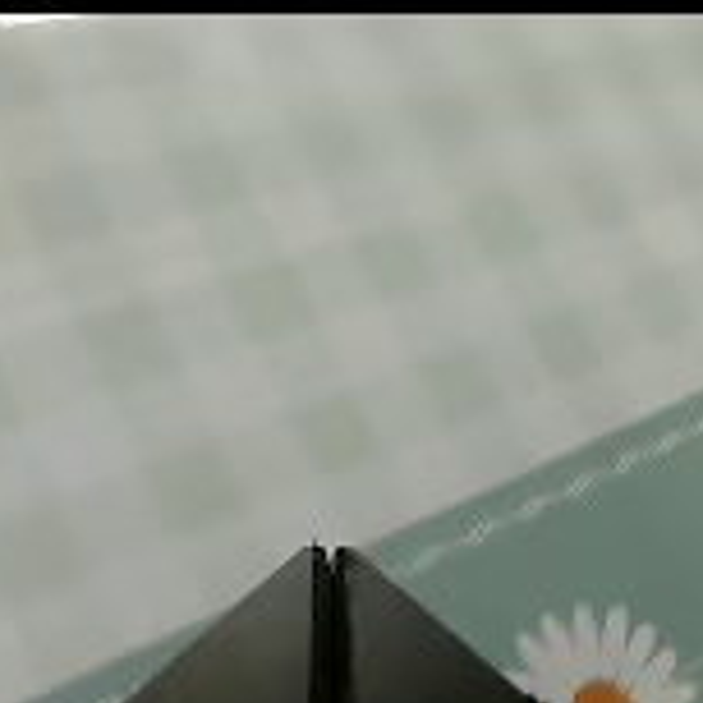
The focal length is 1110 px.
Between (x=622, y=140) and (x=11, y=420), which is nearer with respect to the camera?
(x=11, y=420)

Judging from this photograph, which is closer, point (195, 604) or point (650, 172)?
point (195, 604)

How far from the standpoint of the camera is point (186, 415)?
50.6 centimetres

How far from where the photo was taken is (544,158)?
0.64 metres

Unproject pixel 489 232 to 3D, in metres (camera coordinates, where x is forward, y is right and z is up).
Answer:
(0.615, 0.076, 0.066)

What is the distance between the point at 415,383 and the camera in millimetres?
559

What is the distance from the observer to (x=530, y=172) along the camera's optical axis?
0.64m

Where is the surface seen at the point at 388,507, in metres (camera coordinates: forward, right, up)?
(0.527, 0.018, -0.075)

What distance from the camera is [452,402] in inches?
22.16

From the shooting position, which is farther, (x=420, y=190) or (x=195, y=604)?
(x=420, y=190)

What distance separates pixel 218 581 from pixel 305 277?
0.16 meters

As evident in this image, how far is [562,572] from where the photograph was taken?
0.55 m

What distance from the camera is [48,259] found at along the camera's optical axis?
509mm

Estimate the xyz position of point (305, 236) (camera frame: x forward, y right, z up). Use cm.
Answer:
(56.7, -2.3, 5.8)

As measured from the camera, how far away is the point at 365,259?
576 millimetres

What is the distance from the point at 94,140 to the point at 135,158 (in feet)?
0.07

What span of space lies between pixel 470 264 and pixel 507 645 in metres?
0.20

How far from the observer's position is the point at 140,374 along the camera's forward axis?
50.5cm

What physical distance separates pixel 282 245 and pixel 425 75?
0.469 feet

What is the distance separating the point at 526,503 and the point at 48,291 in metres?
0.25

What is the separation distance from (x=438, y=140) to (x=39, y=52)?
21.5 cm
